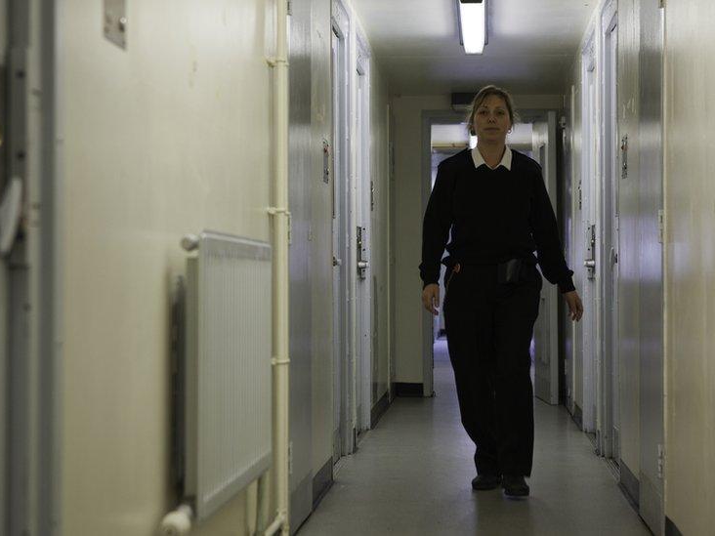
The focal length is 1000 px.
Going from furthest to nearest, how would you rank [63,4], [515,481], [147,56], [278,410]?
[515,481] > [278,410] > [147,56] > [63,4]

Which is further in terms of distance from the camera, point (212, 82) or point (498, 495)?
point (498, 495)

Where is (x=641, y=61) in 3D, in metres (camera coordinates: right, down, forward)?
(0.89, -0.64, 3.15)

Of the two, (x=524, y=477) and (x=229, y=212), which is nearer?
(x=229, y=212)

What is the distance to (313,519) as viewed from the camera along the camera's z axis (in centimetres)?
326

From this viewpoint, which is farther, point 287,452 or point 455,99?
point 455,99

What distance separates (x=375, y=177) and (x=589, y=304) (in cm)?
156

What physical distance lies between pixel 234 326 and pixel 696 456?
1181 mm

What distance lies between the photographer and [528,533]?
3.03 m

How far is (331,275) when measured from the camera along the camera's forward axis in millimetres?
3868

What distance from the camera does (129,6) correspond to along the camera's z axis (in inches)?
66.1

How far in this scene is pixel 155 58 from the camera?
182cm

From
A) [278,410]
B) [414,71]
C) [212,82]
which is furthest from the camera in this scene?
[414,71]

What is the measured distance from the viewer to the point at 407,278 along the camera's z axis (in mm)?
6840

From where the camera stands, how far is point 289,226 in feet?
9.57

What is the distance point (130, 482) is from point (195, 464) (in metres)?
0.20

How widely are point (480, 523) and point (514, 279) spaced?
837 mm

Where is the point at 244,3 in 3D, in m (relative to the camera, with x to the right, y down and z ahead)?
(-0.28, -0.65, 2.47)

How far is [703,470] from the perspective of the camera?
7.81 feet

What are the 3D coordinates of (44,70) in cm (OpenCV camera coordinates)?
(-41, -26, 131)

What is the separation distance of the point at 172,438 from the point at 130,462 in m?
0.25

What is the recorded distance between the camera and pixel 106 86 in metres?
1.58

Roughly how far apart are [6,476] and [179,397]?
72 centimetres
